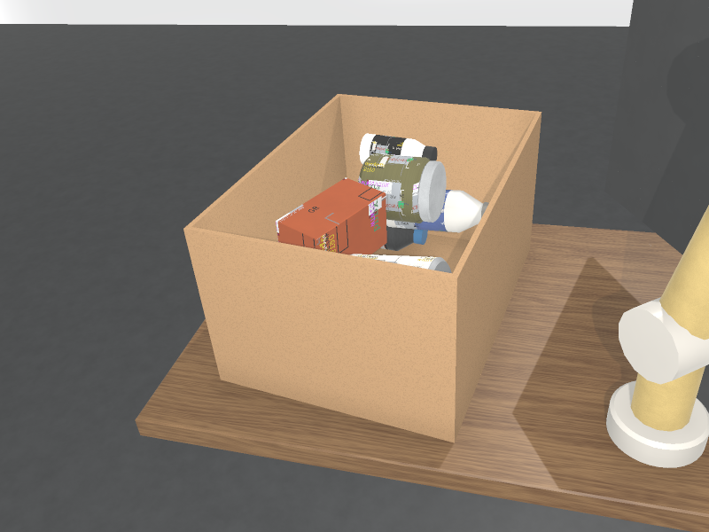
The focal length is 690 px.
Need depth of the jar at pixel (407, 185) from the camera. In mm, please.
874 mm
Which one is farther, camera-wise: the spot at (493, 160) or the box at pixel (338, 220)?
The spot at (493, 160)
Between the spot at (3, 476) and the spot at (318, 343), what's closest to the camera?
The spot at (318, 343)
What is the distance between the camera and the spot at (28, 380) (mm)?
2184 mm
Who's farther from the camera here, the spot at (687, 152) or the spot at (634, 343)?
The spot at (687, 152)
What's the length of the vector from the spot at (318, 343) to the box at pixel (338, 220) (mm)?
154 mm
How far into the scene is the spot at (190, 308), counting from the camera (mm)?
2440 mm
